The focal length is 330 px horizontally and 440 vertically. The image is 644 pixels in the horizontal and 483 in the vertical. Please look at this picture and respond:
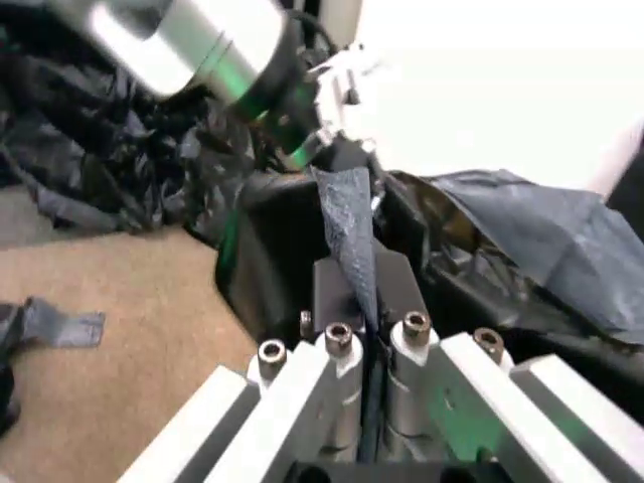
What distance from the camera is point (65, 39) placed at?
66.4cm

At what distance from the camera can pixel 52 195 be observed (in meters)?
0.643

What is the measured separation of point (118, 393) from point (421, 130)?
0.671 meters

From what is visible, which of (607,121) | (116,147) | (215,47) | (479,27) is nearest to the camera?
(215,47)

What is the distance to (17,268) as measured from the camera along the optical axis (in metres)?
0.609

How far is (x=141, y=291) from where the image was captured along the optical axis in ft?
2.121

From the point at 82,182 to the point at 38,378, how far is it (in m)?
0.300

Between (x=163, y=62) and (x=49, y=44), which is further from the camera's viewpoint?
(x=49, y=44)

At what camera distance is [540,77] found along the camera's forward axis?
48.9cm

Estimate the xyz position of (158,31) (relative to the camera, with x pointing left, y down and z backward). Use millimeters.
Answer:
(102, -100, -205)

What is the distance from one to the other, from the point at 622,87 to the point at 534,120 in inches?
4.07

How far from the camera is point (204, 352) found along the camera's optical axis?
1.967 ft

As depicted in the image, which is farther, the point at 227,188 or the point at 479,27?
the point at 227,188

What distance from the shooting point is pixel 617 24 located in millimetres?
411

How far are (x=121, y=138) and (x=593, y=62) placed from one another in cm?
91.3

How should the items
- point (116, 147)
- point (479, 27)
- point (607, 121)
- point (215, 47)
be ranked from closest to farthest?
point (215, 47)
point (607, 121)
point (479, 27)
point (116, 147)

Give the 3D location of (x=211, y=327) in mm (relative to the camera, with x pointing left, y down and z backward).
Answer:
(211, 126, -637)

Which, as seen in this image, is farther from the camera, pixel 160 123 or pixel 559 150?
pixel 160 123

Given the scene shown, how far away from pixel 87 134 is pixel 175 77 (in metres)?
0.650

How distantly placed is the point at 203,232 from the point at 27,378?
0.370 metres

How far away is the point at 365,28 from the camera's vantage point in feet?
2.606

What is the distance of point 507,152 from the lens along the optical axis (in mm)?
542

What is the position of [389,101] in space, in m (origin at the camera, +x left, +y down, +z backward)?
(-0.166, -0.247, -0.758)
